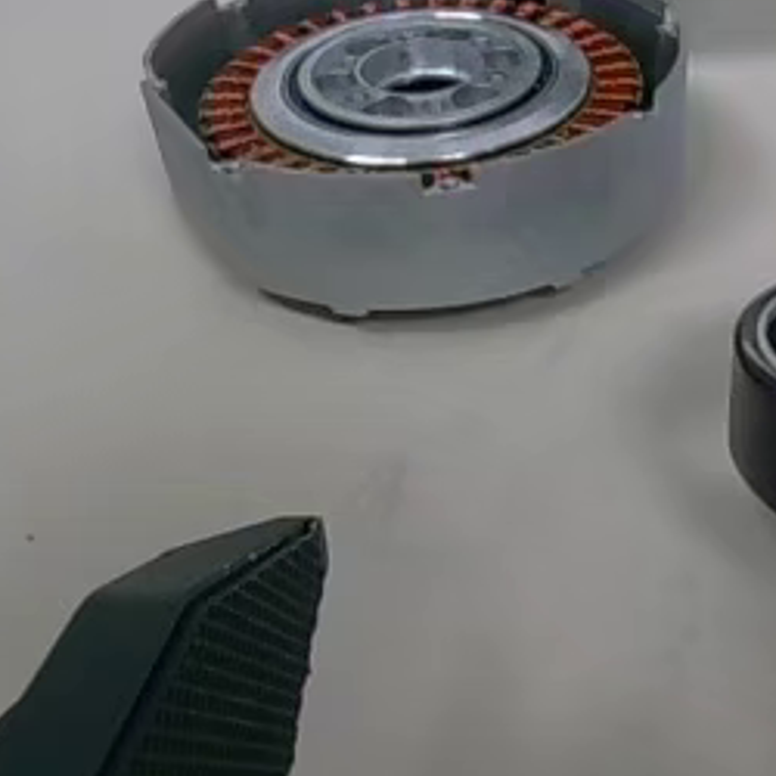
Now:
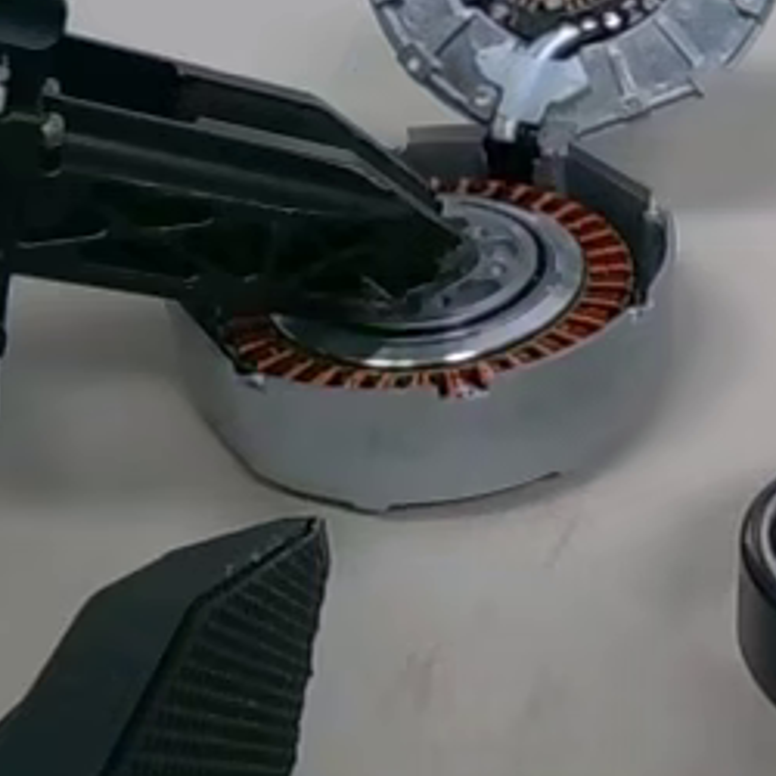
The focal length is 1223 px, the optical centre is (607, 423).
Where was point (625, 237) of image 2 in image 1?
[636, 52]
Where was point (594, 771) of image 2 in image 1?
[569, 574]
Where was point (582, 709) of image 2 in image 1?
[561, 515]
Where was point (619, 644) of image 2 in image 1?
[606, 455]
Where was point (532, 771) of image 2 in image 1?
[503, 571]
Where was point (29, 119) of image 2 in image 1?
moved
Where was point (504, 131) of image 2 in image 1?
out of view
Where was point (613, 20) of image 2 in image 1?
out of view
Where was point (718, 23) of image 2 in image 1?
out of view
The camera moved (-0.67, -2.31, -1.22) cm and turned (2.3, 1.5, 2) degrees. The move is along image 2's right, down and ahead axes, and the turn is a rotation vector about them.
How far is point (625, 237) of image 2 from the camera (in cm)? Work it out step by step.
Same point in image 1: (636, 52)
Lens distortion: small
Without the rotation = (636, 52) rotated by (-2.3, -1.5, -2) degrees = (592, 105)
Parallax in y = 105 - 237 = -132 px
Pixels from centre = 105 - 423 = -318 px
Depth = (focal length · move down - pixels from centre · move ahead) / parallax = (1223 · (-2.31) - (-318) · (-1.22)) / (-132) = (-2825.13 - 387.96) / (-132) = -3213.09 / (-132) = 24.3 cm
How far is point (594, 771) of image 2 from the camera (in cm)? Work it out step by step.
Same point in image 1: (569, 574)
Lens distortion: small
Without the rotation = (569, 574) rotated by (-2.3, -1.5, -2) degrees = (543, 626)
Parallax in y = 626 - 771 = -145 px
Pixels from centre = 626 - 423 = 203 px
Depth = (focal length · move down - pixels from centre · move ahead) / parallax = (1223 · (-2.31) - 203 · (-1.22)) / (-145) = (-2825.13 - (-247.66)) / (-145) = -2577.47 / (-145) = 17.8 cm
